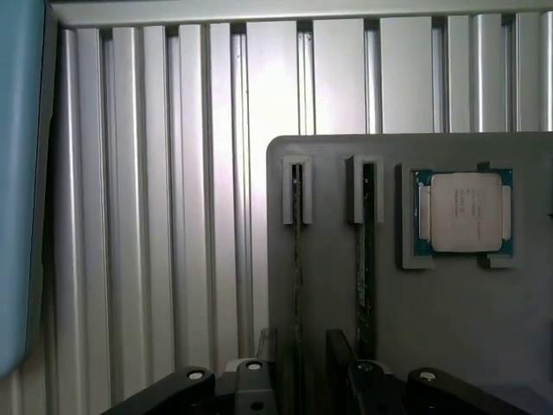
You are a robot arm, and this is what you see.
Q: What's the 3D distance the ram at (296, 252) to the grey holder at (328, 173)?
A: 5 cm.
Q: Estimate depth: the slatted metal table at (207, 173).
A: 20 cm.
Q: Does the gap between the lens and the grey holder at (328, 173) exceed 31 cm? Reply YES or NO.
A: NO.
